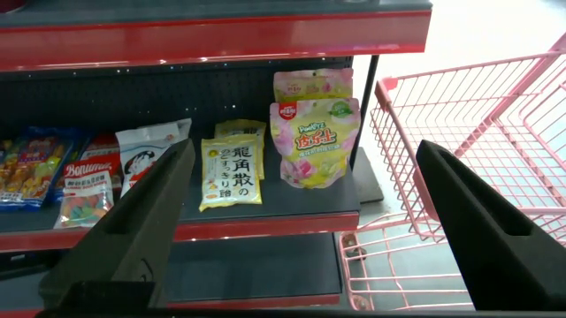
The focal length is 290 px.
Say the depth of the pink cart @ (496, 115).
25.3 in
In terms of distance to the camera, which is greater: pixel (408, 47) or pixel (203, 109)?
Pixel (203, 109)
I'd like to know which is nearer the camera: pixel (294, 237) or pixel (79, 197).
Pixel (79, 197)
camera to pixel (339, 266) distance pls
37.7 in
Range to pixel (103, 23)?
10.5 in
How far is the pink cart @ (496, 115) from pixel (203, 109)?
27.2 in
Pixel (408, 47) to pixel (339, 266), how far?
32.3 in
